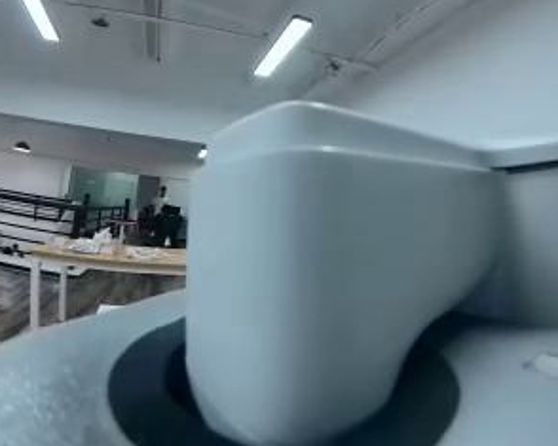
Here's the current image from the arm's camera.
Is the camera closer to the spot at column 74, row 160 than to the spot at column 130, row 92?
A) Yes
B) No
B
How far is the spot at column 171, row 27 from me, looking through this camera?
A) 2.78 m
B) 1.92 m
A
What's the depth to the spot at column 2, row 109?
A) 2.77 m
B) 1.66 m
A
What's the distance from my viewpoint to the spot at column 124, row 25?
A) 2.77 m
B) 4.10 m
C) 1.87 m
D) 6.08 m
A
